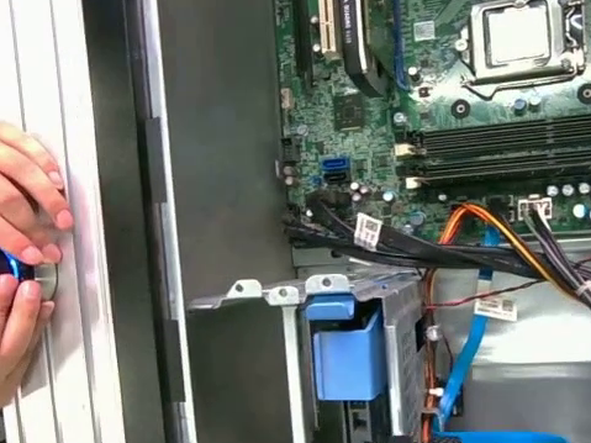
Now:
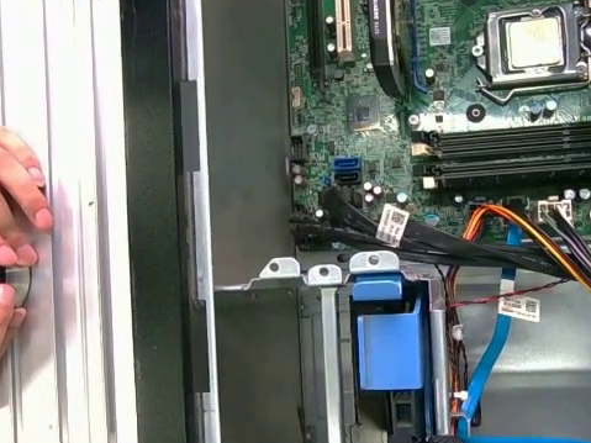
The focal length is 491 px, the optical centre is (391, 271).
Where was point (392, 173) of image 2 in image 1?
[380, 171]
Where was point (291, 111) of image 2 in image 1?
[281, 112]
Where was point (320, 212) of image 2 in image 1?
[309, 213]
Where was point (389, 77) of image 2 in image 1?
[365, 82]
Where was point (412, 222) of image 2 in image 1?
[387, 229]
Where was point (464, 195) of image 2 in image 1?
[448, 193]
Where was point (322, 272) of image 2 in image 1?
[282, 292]
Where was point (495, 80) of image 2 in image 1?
[479, 75]
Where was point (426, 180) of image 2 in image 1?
[408, 181]
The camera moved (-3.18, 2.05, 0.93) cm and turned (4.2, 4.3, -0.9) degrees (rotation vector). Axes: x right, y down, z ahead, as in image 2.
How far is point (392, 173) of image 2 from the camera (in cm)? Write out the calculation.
In image 1: (380, 171)
Lens distortion: small
Corrected for the turn = (380, 171) rotated by (-4.2, -4.3, 0.9) degrees = (345, 207)
Shift in x = 345 - 392 = -47 px
Pixels from centre = 345 - 391 = -46 px
Depth = (focal length * move right - pixels from centre * move ahead) / shift = (491 * (-3.18) - (-46) * 0.93) / (-47) = (-1561.38 - (-42.78)) / (-47) = -1518.6 / (-47) = 32.3 cm
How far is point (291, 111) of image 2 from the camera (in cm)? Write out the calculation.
In image 1: (281, 112)
Lens distortion: small
Corrected for the turn = (281, 112) rotated by (-4.2, -4.3, 0.9) degrees = (247, 146)
Shift in x = 247 - 291 = -44 px
Pixels from centre = 247 - 391 = -144 px
Depth = (focal length * move right - pixels from centre * move ahead) / shift = (491 * (-3.18) - (-144) * 0.93) / (-44) = (-1561.38 - (-133.92)) / (-44) = -1427.46 / (-44) = 32.4 cm
